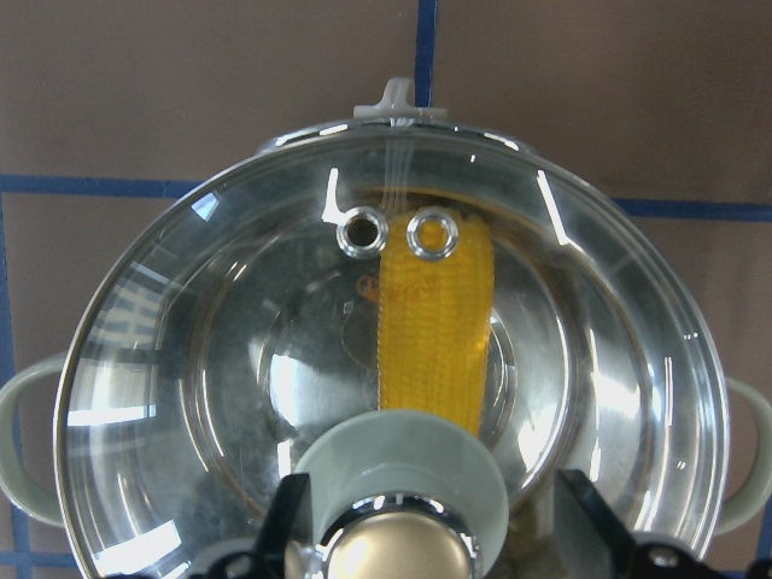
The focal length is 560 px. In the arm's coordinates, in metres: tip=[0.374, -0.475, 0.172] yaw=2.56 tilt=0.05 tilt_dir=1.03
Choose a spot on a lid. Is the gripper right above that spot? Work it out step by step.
Lid: pixel (234, 337)
Going straight down, the gripper lands at: (431, 495)
Error right in the image ≈ -0.083 m
Error up in the image ≈ 0.023 m
Image right, in the arm's axes = (cos(yaw), sin(yaw)) = (cos(2.56), sin(2.56)) = (-0.836, 0.549)
Image up, in the arm's axes = (-sin(yaw), cos(yaw)) = (-0.549, -0.836)
Move = error right × image right + error up × image up = -0.083 × (-0.836, 0.549) + 0.023 × (-0.549, -0.836) = (0.057, -0.065) m
Target = tip + move = (0.374, -0.475) + (0.057, -0.065) = (0.431, -0.540) m
Distance to move = √(0.057² + (-0.065)²) = 0.086 m
Lined up (within 0.02 m)? 0.086 ≥ 0.02, so no
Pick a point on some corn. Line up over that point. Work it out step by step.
Corn: pixel (436, 306)
Going straight down, the gripper lands at: (431, 495)
Error right in the image ≈ 0.009 m
Error up in the image ≈ 0.039 m
Image right, in the arm's axes = (cos(yaw), sin(yaw)) = (cos(2.56), sin(2.56)) = (-0.836, 0.549)
Image up, in the arm's axes = (-sin(yaw), cos(yaw)) = (-0.549, -0.836)
Move = error right × image right + error up × image up = 0.009 × (-0.836, 0.549) + 0.039 × (-0.549, -0.836) = (-0.029, -0.028) m
Target = tip + move = (0.374, -0.475) + (-0.029, -0.028) = (0.345, -0.503) m
Distance to move = √((-0.029)² + (-0.028)²) = 0.040 m
Lined up before moving (within 0.02 m)? 0.040 ≥ 0.02, so no
